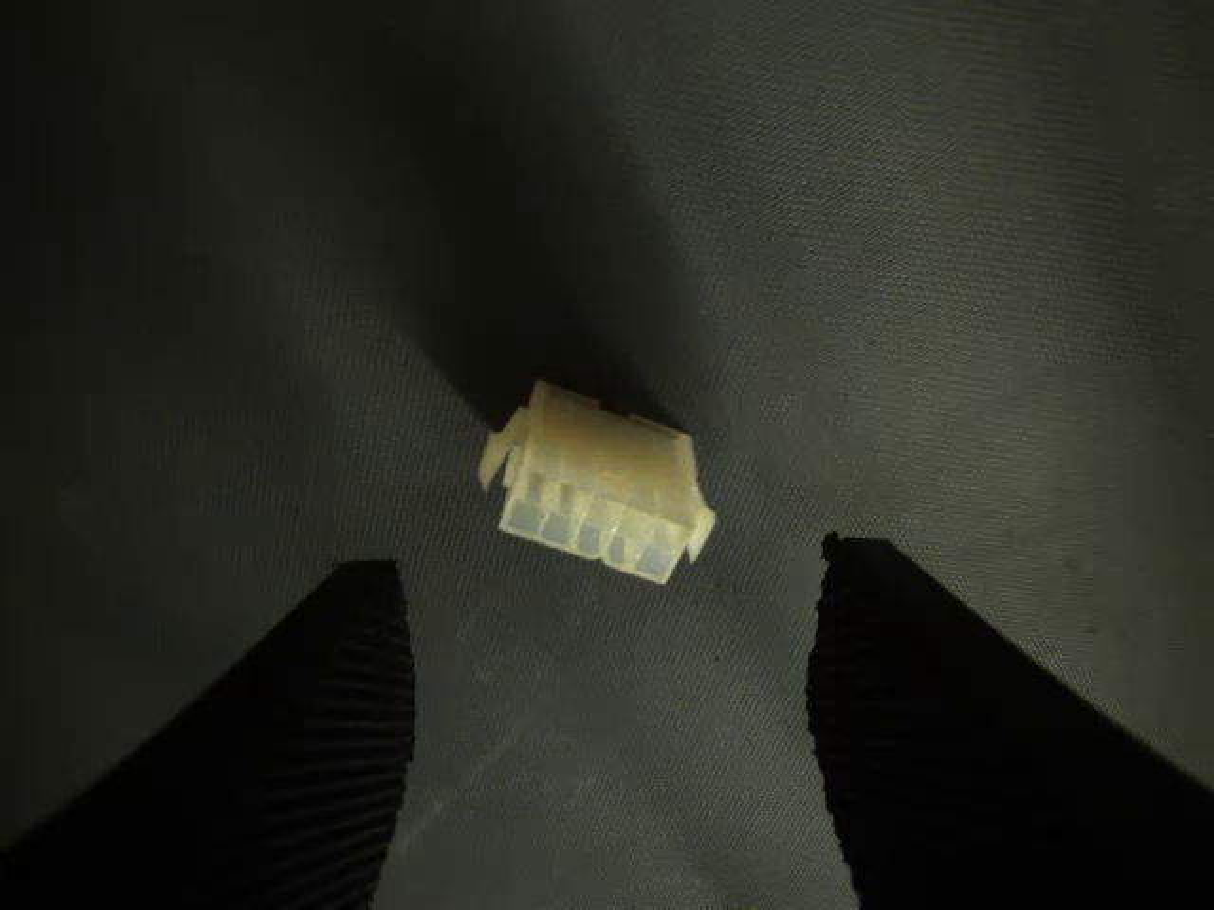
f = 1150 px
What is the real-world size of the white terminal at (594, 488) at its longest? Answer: Approximately 0.035m
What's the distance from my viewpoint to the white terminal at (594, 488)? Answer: Approximately 0.148m
